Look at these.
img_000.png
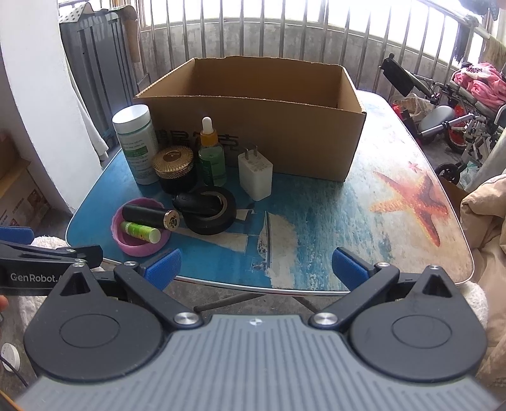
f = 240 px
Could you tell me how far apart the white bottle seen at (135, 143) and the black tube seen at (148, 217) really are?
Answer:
10.6cm.
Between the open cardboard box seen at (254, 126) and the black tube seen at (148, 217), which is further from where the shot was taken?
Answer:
The open cardboard box.
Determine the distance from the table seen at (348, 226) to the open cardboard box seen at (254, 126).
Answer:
16.8cm.
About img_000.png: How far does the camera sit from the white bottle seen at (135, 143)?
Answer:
26.5cm.
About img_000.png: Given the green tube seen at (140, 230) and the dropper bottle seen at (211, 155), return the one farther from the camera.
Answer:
The dropper bottle.
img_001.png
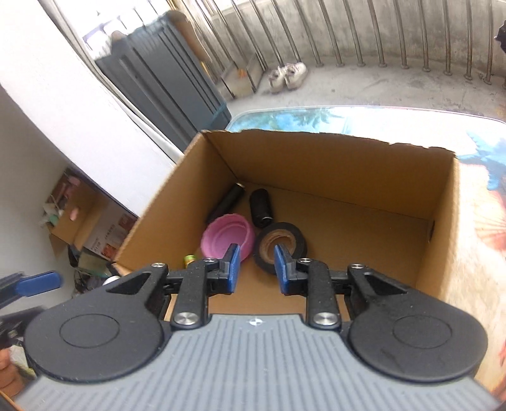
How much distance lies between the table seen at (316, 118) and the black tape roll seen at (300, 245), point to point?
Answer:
25.9cm.
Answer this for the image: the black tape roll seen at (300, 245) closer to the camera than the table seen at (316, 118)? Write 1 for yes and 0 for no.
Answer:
1
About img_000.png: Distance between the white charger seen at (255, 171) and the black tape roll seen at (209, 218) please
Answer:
7.3cm.
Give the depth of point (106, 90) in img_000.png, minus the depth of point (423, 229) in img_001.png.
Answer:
74.6cm.
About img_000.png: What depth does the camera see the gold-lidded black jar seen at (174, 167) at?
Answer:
27.9cm.
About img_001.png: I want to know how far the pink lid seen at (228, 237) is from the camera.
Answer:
33.2cm.
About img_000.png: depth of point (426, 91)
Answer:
90.5cm.
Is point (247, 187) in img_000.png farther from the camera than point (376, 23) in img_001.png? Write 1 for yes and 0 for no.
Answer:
0
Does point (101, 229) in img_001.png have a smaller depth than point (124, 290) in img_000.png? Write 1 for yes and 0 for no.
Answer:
0
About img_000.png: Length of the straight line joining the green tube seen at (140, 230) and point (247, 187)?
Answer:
14.0cm.
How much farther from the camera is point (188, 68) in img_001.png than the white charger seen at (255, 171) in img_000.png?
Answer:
80.3cm.
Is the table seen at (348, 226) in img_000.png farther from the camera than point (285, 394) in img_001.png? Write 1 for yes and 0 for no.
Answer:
1
